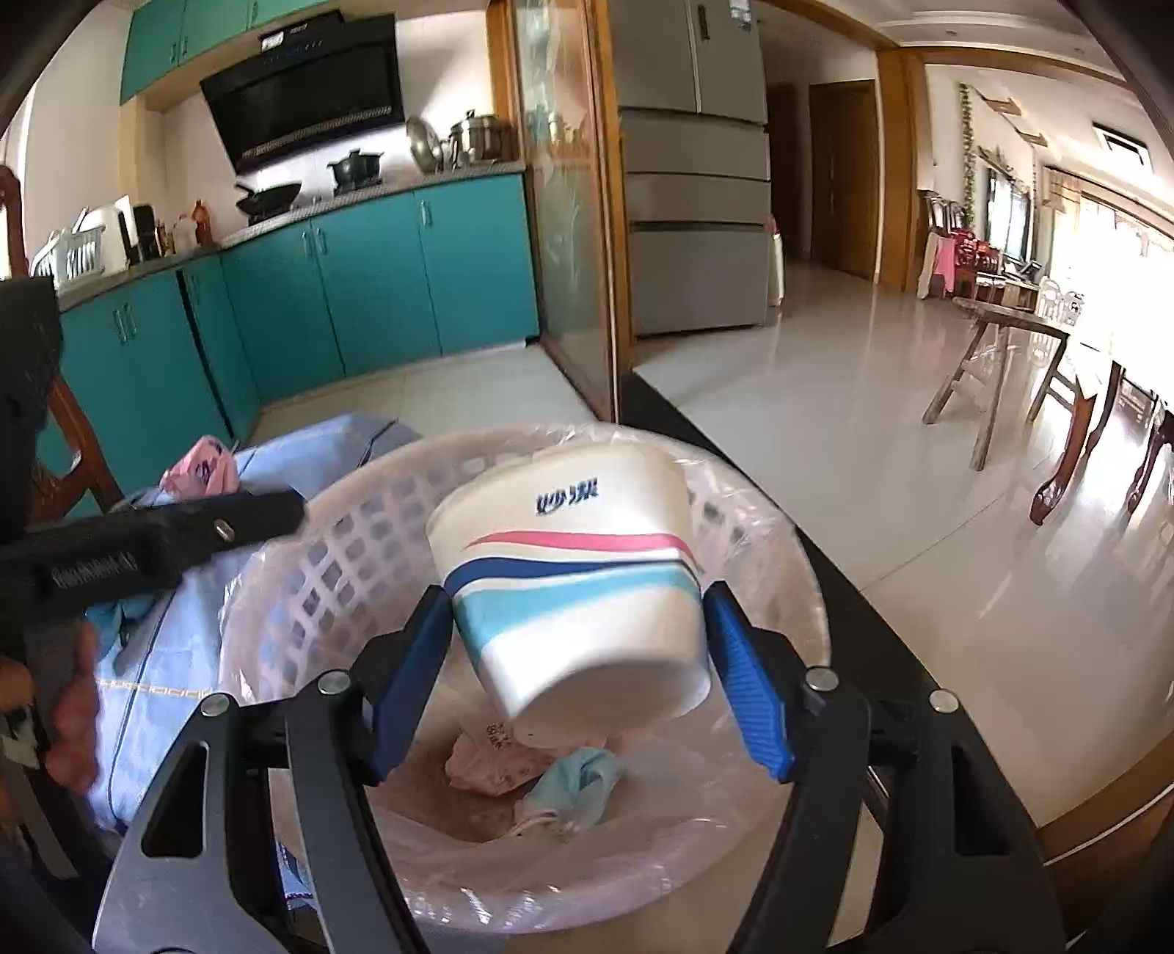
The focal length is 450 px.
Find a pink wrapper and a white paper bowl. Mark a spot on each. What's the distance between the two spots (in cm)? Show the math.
Pink wrapper: at (492, 764), depth ≈ 24.1 cm
White paper bowl: at (580, 588), depth ≈ 10.8 cm
Gap in the image plane ≈ 16.5 cm
Depth gap = 24.1 - 10.8 = 13.3 cm
Straight-line distance = √(gap in the image plane² + depth gap²) = √(16.5² + 13.3²) = 21.2 cm
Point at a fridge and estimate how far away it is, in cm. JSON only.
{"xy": [690, 184], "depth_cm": 150.2}
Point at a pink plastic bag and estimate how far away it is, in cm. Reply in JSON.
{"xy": [202, 459], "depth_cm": 31.2}
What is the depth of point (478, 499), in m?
0.14
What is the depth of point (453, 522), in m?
0.14
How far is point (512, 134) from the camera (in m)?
1.59
